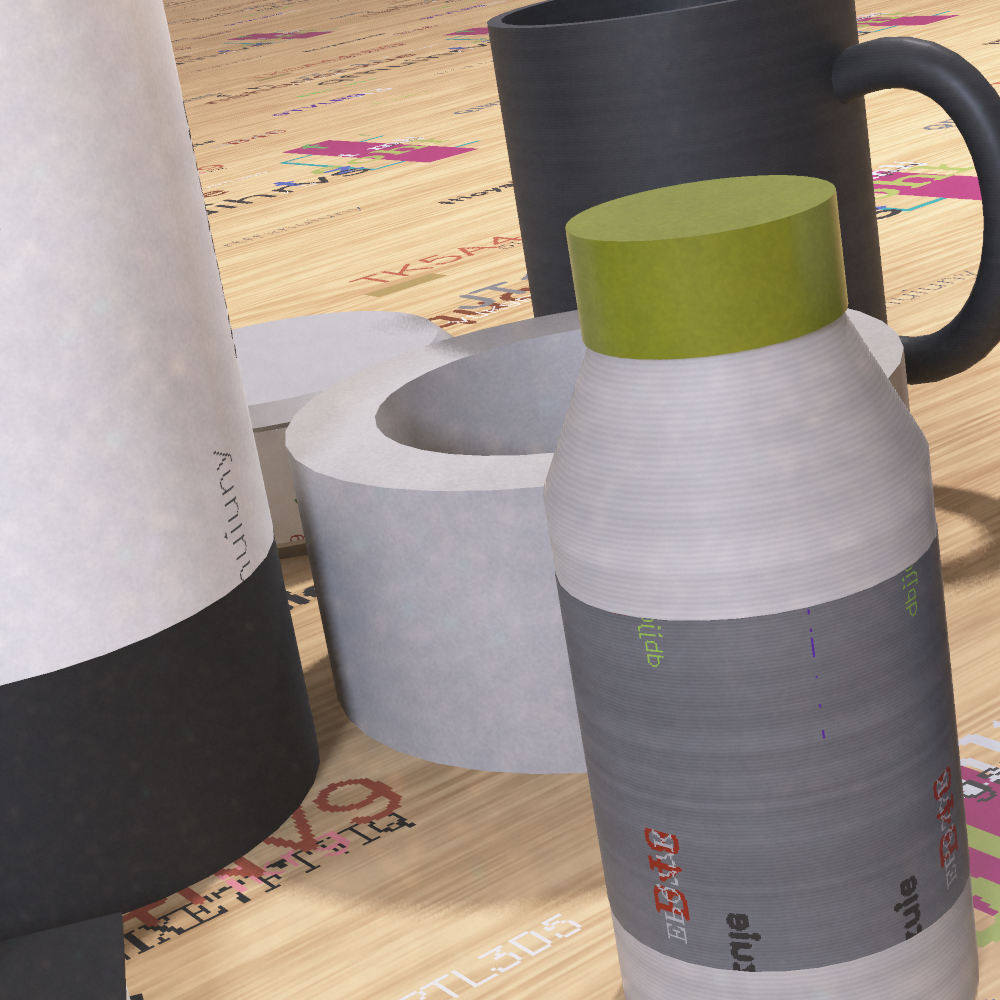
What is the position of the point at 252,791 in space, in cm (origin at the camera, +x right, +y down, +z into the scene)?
(-3.8, 4.5, 31.0)

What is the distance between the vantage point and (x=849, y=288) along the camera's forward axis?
0.410m

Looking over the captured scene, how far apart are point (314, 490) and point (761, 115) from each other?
12.4cm

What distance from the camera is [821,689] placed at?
0.218 metres

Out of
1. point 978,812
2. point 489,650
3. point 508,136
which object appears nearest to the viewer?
point 978,812

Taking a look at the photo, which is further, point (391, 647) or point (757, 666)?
point (391, 647)

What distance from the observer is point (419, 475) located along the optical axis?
316mm

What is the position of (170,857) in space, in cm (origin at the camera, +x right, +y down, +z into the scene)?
(-4.9, 5.3, 29.9)

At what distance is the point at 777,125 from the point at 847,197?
0.025m

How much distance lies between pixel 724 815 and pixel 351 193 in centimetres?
67.2

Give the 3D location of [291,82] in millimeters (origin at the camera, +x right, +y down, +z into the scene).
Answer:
(-137, -273, 1318)

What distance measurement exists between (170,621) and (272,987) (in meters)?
0.056

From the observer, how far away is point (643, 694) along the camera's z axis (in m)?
0.223

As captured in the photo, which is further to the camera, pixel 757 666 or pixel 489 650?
pixel 489 650

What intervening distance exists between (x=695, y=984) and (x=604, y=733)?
32mm

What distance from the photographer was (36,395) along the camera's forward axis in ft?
0.900

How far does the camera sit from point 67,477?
0.915 ft

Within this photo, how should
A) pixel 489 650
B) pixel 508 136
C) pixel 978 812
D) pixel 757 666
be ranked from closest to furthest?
pixel 757 666
pixel 978 812
pixel 489 650
pixel 508 136

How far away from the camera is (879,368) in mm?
226

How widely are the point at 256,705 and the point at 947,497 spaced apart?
163 millimetres

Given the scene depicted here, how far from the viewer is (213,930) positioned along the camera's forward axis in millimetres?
289

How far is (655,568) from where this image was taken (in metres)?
0.216
